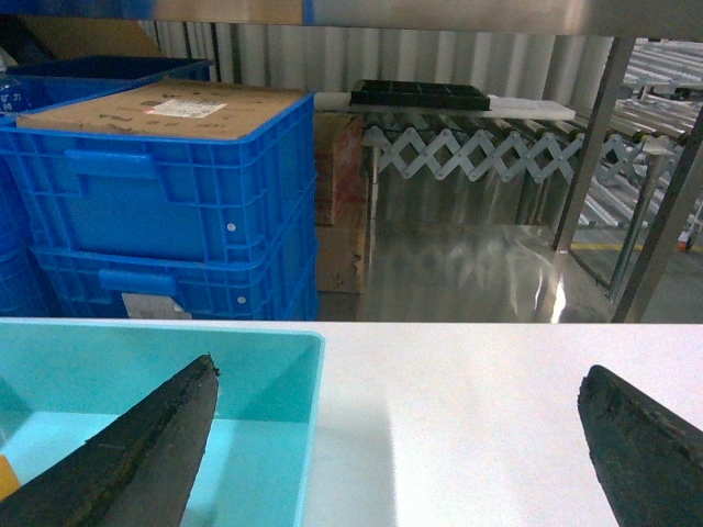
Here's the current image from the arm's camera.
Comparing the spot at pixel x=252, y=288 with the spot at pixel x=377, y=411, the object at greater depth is the spot at pixel x=252, y=288.
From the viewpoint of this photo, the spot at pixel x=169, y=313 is 61.8 centimeters away.
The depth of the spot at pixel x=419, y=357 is 50.3 centimeters.
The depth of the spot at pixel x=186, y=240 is 55.9 centimeters.
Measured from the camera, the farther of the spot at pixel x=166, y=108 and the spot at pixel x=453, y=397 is the spot at pixel x=166, y=108.
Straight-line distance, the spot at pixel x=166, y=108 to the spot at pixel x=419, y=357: 54.0 centimeters.
